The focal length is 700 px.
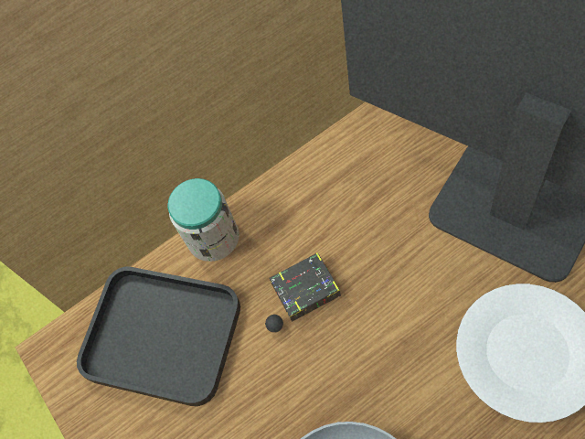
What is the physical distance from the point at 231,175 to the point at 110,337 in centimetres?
73.9

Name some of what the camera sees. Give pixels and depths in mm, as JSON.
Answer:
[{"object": "plate", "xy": [525, 352], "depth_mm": 959}, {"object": "ball", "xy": [274, 323], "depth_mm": 1003}, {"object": "box", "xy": [304, 286], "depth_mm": 1021}, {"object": "tray", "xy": [160, 336], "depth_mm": 1041}]

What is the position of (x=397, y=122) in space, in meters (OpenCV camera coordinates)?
(0.173, -0.161, 1.160)

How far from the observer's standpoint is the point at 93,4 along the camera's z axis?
1.121 m

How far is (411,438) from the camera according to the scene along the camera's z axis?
932 millimetres

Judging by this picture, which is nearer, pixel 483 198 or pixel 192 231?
pixel 192 231

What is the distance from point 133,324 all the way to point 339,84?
0.904 metres

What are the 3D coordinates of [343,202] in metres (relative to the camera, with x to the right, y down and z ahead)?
(0.080, -0.027, 1.105)

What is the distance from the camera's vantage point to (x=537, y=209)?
1045 mm

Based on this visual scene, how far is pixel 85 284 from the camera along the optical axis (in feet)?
5.480

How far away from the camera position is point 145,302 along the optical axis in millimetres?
1069

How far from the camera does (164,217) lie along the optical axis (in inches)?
65.76

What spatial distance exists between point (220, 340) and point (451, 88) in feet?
1.574

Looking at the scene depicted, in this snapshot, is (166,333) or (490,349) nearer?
(490,349)

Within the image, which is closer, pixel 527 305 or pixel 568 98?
pixel 568 98

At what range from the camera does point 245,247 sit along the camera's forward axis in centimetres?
109.2

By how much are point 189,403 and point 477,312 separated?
1.386 feet

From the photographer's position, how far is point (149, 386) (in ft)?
3.307
